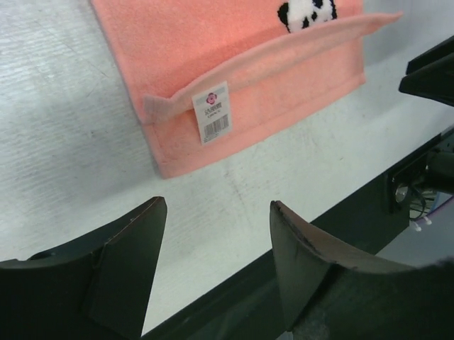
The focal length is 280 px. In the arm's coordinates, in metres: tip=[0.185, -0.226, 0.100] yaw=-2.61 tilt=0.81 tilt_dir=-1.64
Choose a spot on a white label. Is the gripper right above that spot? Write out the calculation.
White label: at (211, 113)
Spot straight below the gripper: (164, 171)
Gap right in the image: about 0.039 m
Gap up in the image: about 0.044 m
Image right, in the arm's axes = (cos(yaw), sin(yaw)) = (cos(-2.61), sin(-2.61)) = (-0.862, -0.507)
Image up, in the arm's axes = (-sin(yaw), cos(yaw)) = (0.507, -0.862)
Move = gap right * image right + gap up * image up = 0.039 * (-0.862, -0.507) + 0.044 * (0.507, -0.862) = (-0.011, -0.058) m
Goal = tip + move = (0.185, -0.226) + (-0.011, -0.058) = (0.174, -0.284) m
Length of the move = sqrt((-0.011)^2 + (-0.058)^2) = 0.059 m
Lined up (within 0.02 m)? 0.059 >= 0.02, so no
